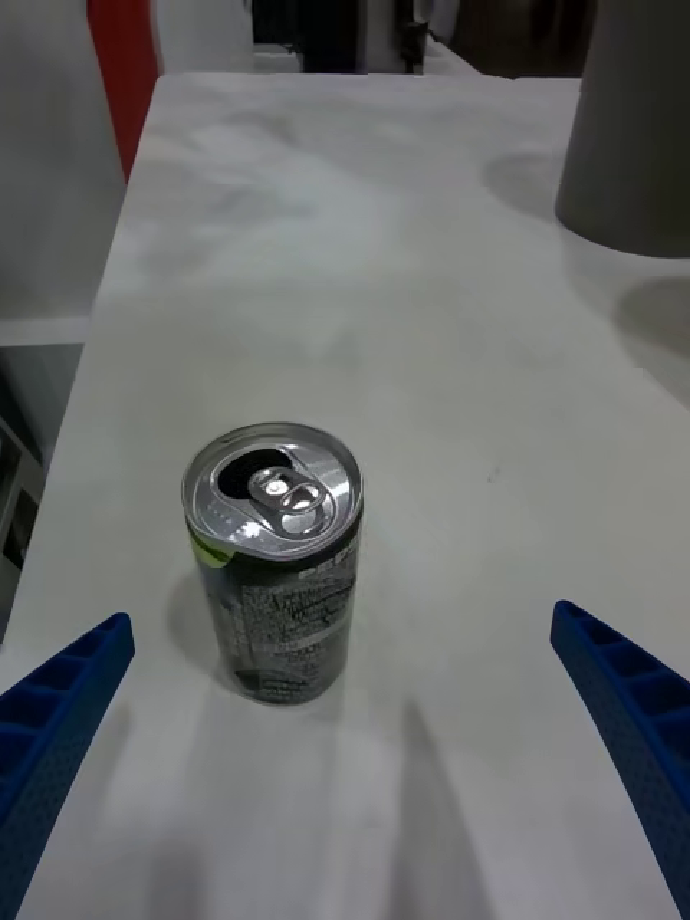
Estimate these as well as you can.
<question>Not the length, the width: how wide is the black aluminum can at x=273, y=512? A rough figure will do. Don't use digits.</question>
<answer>five centimetres</answer>
